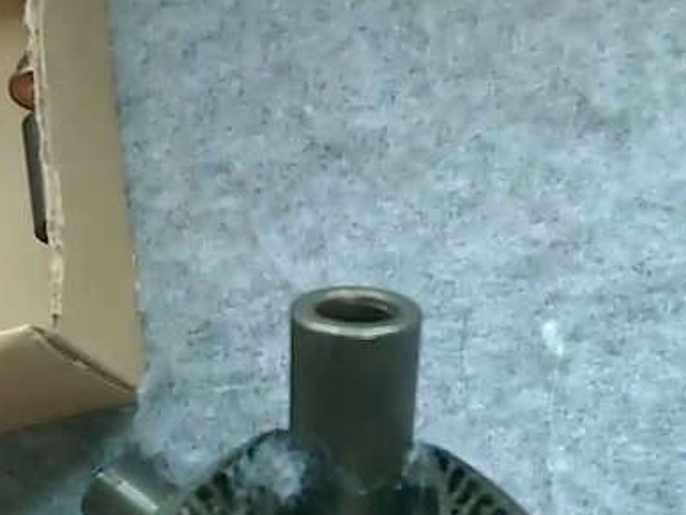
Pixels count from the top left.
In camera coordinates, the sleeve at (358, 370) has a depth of 0.103m.
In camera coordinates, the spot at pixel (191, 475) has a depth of 0.195m.
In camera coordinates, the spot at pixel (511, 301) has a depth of 0.196m.
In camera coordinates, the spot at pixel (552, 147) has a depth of 0.210m.
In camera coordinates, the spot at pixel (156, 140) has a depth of 0.236m.
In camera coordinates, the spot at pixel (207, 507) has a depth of 0.105m.
